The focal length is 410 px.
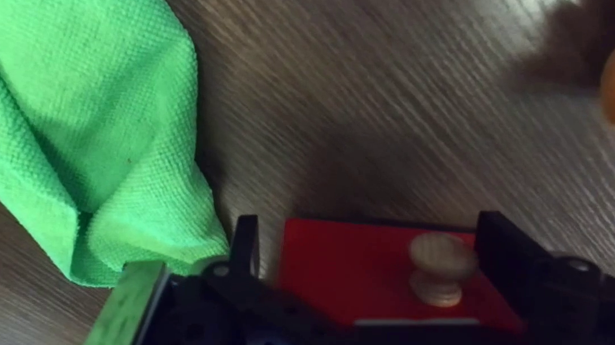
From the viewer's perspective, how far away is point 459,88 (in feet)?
0.566

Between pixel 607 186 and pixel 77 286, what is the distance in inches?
10.66

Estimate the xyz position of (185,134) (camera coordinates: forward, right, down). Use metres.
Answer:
(0.163, -0.048, -0.015)

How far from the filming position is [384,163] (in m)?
0.188

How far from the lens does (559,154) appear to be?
0.184 meters

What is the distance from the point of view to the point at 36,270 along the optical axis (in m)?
0.221

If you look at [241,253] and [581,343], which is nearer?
[581,343]

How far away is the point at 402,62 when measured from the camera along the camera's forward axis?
16.9cm

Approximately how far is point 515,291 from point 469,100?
0.080 meters

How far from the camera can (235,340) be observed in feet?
0.345

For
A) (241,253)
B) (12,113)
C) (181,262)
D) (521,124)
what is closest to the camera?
(241,253)

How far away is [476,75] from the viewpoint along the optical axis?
17.0 cm

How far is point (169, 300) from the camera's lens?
0.351ft

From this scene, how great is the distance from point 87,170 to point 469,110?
17.1cm

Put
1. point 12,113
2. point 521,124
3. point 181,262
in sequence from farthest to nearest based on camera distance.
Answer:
1. point 181,262
2. point 521,124
3. point 12,113

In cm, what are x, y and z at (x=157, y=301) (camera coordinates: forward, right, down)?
(9.9, -3.6, 3.1)

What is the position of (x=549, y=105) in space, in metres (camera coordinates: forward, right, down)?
(0.175, 0.100, -0.028)

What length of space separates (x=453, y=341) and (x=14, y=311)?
251 mm

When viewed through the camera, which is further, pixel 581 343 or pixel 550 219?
pixel 550 219

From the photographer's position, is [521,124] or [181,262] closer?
[521,124]

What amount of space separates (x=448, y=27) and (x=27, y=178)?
17.2 centimetres

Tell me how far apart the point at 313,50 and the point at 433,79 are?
1.99 inches

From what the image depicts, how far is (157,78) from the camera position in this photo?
170mm
